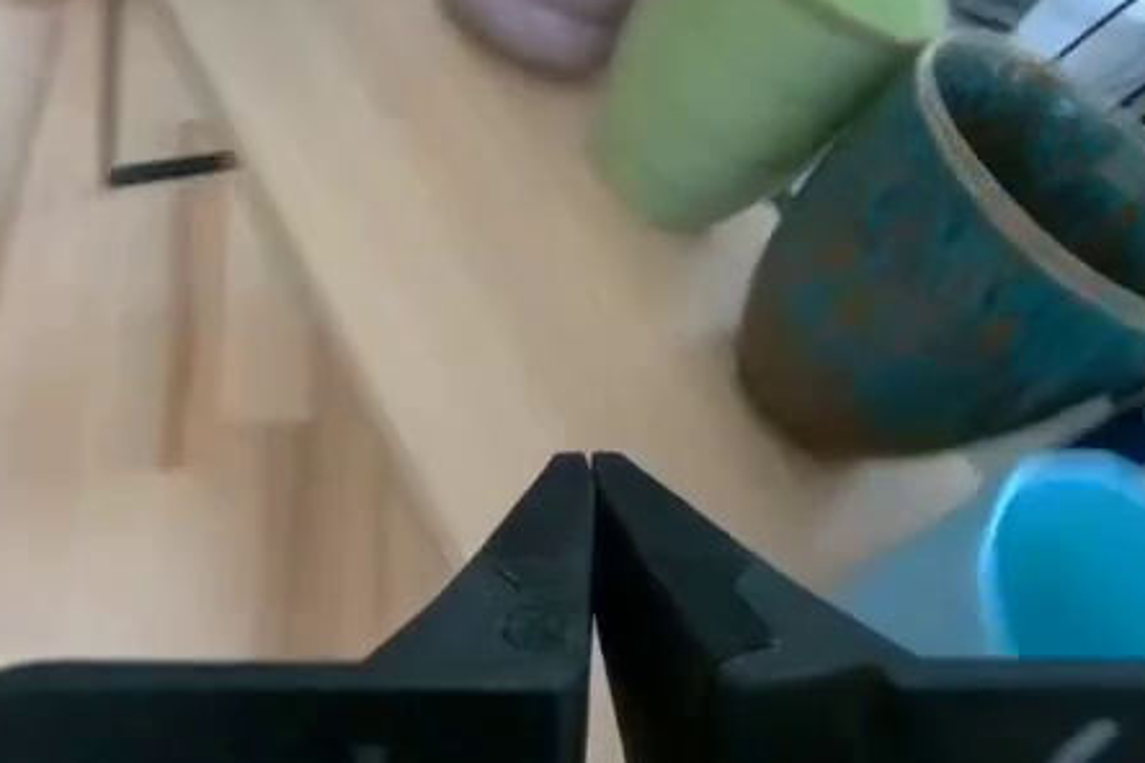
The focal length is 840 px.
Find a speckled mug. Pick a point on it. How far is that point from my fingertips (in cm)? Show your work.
Where the fingertips would meet: at (596, 481), depth ~ 10.9 cm
Speckled mug: at (1001, 261), depth ~ 18.2 cm
Forward = object depth - fingertip depth = 18.2 - 10.9 = 7.3 cm
Right of the fingertips ~ 9.6 cm
Down from the fingertips ~ -3.6 cm
Straight-line distance = sqrt(forward**2 + right**2 + down**2) = sqrt(7.3**2 + 9.6**2 + (-3.6)**2) = 12.6 cm
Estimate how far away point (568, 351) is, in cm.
26.4
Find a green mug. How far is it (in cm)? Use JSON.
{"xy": [790, 9], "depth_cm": 22.3}
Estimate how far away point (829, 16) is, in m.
0.221
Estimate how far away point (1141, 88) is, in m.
2.281
